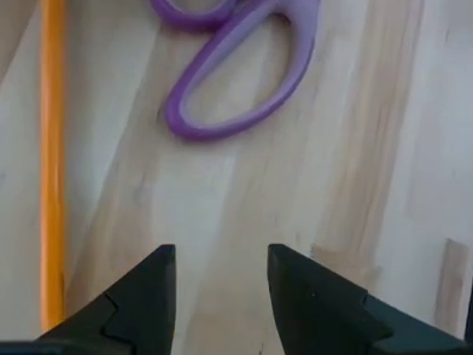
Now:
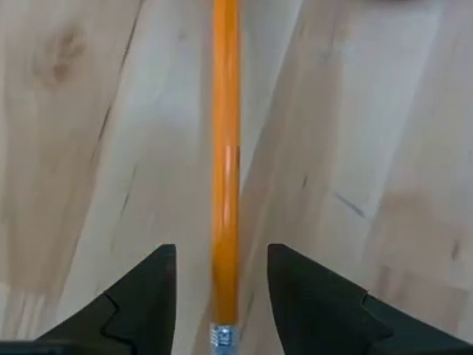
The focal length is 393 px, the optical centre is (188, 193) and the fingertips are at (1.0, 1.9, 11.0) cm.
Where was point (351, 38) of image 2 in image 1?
[160, 177]
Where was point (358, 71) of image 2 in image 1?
[168, 203]
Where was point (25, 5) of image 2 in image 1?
out of view
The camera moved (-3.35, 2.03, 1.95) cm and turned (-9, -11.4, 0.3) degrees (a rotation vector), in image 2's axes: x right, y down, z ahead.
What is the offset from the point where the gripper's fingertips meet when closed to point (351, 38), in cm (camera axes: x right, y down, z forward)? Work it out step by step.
Match in image 1: (160, 177)
Lens distortion: small
Corrected for the turn = (160, 177) rotated by (9, 11.4, -0.3) degrees = (239, 114)
Shift in x = 239 - 351 = -112 px
Pixels from centre = 239 - 188 = 51 px
Depth = (focal length * move right - pixels from centre * move ahead) / shift = (393 * (-3.35) - 51 * 1.95) / (-112) = (-1316.55 - 99.45) / (-112) = -1416 / (-112) = 12.6 cm
Right of the camera = (x - centre x) * depth / focal length = (351 - 188) * 12.6 / 393 = 5.2 cm
Down from the camera = (y - centre y) * depth / focal length = (38 - 193) * 12.6 / 393 = -5.0 cm
From the fingertips = (right, down, depth) - fingertips = (5.2, -5.0, 12.6) - (1.0, 1.9, 11.0) = (4.2, -6.9, 1.6) cm
Between the fingers? no
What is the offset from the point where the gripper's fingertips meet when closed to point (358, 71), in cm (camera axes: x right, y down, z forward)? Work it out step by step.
Match in image 1: (168, 203)
Lens distortion: small
Corrected for the turn = (168, 203) rotated by (9, 11.4, -0.3) degrees = (247, 140)
Shift in x = 247 - 358 = -111 px
Pixels from centre = 247 - 188 = 59 px
Depth = (focal length * move right - pixels from centre * move ahead) / shift = (393 * (-3.35) - 59 * 1.95) / (-111) = (-1316.55 - 115.05) / (-111) = -1431.6 / (-111) = 12.9 cm
Right of the camera = (x - centre x) * depth / focal length = (358 - 188) * 12.9 / 393 = 5.6 cm
Down from the camera = (y - centre y) * depth / focal length = (71 - 193) * 12.9 / 393 = -4.0 cm
From the fingertips = (right, down, depth) - fingertips = (5.6, -4.0, 12.9) - (1.0, 1.9, 11.0) = (4.6, -5.9, 1.9) cm
Between the fingers? no
